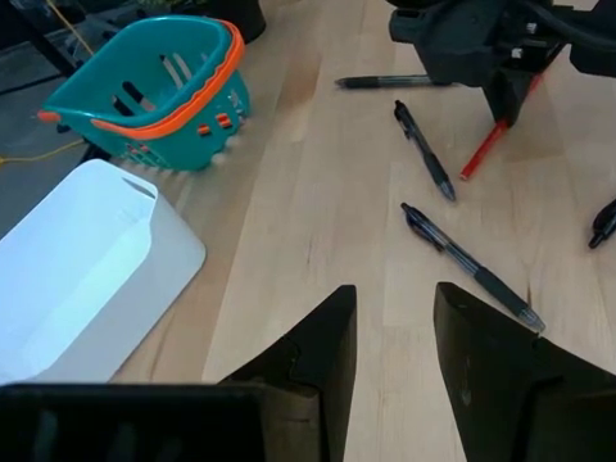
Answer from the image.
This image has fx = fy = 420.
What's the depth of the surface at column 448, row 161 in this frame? Approximately 34.9 centimeters.
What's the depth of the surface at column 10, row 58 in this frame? Approximately 427.1 centimeters.
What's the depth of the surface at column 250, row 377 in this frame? Approximately 6.1 centimeters.
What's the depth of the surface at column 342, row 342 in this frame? Approximately 7.6 centimeters.
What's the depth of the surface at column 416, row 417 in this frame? Approximately 24.6 centimeters.
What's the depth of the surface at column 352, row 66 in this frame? Approximately 48.6 centimeters.
